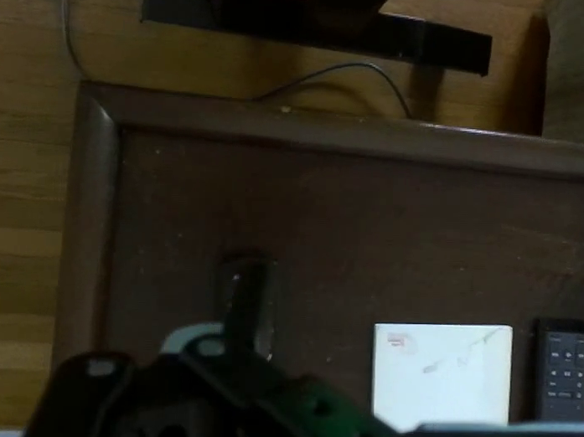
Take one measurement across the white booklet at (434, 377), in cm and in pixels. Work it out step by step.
Physical span ≈ 12.2 cm
Edges: (374, 377), (509, 379)
Span in pixels = sqrt((509 - 374)^2 + (379 - 377)^2) = 135 px
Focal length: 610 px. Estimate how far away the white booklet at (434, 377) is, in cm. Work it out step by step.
Depth = focal length * physical span / span in pixels = 610 * 12.2 / 135 = 55.1 cm
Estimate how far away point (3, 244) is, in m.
1.165
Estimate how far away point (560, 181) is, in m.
0.551
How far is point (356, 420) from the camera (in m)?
0.089
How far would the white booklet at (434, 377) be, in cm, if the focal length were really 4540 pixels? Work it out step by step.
Depth = focal length * physical span / span in pixels = 4540 * 12.2 / 135 = 410.3 cm
